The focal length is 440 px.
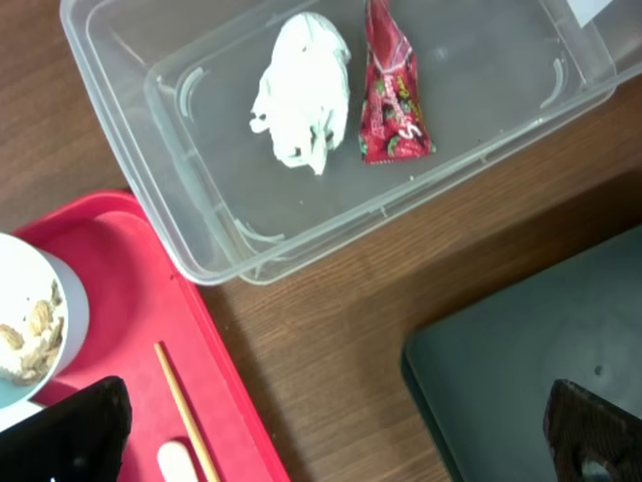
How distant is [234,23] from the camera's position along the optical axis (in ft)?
1.092

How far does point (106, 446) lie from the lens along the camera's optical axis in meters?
0.088

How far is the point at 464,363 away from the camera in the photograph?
31.4 centimetres

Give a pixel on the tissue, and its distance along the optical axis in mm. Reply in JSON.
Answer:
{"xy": [302, 91], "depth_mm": 302}

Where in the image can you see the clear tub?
[129, 113]

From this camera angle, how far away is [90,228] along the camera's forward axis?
1.100ft

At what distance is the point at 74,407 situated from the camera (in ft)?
0.256

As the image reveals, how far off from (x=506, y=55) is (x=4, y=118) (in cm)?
39.5

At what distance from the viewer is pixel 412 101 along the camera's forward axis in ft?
1.017

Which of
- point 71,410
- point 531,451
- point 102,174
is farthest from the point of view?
point 102,174

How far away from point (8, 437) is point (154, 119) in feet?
0.967

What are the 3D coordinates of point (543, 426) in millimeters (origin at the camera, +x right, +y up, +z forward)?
(162, -135, 308)

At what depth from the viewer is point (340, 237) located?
32.4 cm

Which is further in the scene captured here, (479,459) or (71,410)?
(479,459)

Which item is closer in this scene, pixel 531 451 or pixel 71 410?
pixel 71 410

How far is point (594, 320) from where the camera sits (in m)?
0.309

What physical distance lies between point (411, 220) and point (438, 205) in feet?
0.075

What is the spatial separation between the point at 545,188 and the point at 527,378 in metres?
0.141

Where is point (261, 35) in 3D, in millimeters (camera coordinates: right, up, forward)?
(-46, 158, 334)
